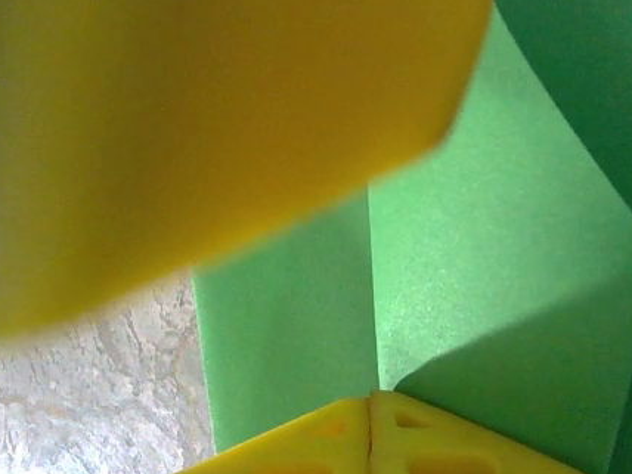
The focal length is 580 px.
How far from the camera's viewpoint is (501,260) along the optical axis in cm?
8.1

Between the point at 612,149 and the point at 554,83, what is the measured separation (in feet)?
0.04

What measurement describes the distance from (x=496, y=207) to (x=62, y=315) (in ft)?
0.22

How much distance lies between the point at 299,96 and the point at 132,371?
4.94 inches

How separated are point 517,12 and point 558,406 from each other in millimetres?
57

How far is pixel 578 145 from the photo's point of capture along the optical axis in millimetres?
74

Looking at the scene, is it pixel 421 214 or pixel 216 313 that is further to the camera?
pixel 216 313

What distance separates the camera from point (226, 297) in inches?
4.70

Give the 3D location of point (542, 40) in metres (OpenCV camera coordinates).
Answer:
(0.033, -0.028, 0.079)

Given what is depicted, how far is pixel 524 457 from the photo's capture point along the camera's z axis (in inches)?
2.74

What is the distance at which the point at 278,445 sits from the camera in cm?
7.7

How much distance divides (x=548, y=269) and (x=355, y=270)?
34 millimetres

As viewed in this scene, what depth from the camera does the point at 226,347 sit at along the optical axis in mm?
120

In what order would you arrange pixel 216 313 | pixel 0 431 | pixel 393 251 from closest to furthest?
pixel 393 251
pixel 216 313
pixel 0 431

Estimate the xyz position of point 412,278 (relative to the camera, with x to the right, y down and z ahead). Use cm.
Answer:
(1.5, 0.6, 9.1)

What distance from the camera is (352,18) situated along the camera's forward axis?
33 mm

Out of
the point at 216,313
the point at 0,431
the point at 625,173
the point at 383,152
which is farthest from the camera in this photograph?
the point at 0,431

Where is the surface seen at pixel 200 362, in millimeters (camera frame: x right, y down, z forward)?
(-25, 27, 128)

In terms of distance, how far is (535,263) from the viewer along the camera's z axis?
7.8 cm

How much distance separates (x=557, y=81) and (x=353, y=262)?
0.143 ft

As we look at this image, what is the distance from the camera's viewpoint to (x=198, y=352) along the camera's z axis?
5.04 inches

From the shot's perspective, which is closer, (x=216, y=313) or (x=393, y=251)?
(x=393, y=251)
